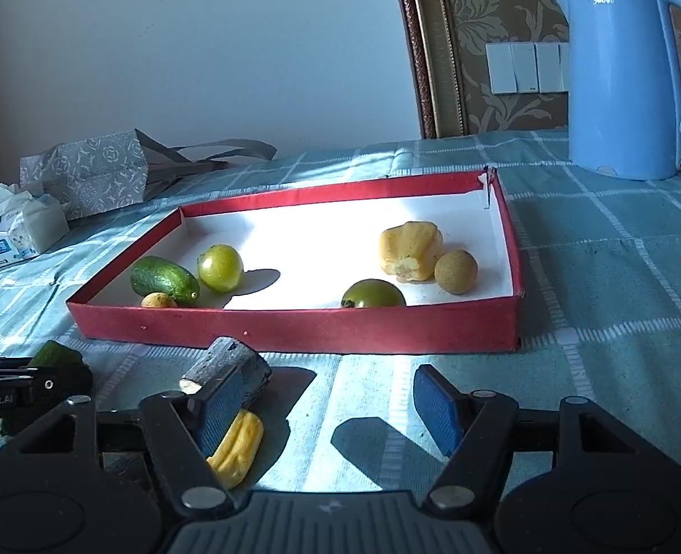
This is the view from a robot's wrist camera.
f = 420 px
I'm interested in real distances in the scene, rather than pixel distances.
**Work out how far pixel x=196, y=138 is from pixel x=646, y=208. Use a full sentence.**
As the crow flies, pixel x=196, y=138 to pixel x=646, y=208 is 81.7 cm.

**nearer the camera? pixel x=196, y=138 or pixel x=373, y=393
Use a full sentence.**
Out of pixel x=196, y=138 and pixel x=373, y=393, closest to the camera is pixel x=373, y=393.

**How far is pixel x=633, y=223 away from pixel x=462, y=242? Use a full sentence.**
Between pixel x=633, y=223 and pixel x=462, y=242, the distance is 15.9 cm.

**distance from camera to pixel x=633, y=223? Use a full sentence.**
From the viewpoint of this photo, pixel x=633, y=223 is 29.8 cm away.

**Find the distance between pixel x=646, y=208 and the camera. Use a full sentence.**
By my estimate, pixel x=646, y=208 is 31.6 cm from the camera.

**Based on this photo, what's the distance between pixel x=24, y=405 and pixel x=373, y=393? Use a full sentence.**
A straight line from pixel x=24, y=405 to pixel x=373, y=393 would be 18.0 cm long.

